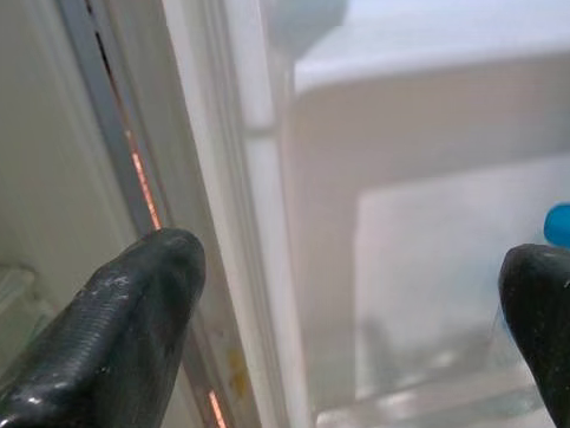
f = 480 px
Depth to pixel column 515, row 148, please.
Somewhere near 294 millimetres.
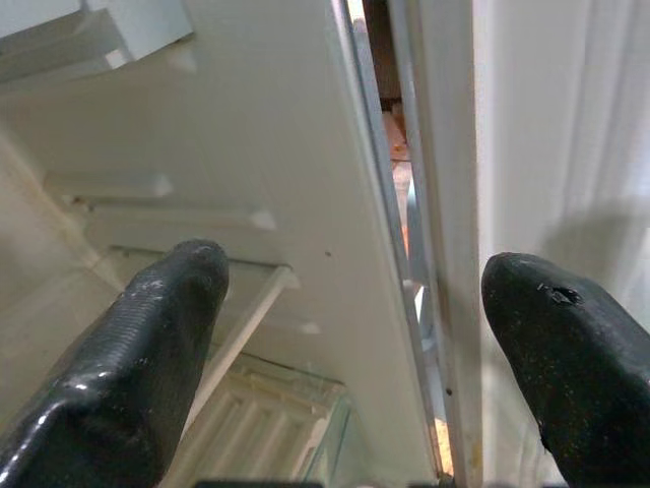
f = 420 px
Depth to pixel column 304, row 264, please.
Somewhere near 336 millimetres.
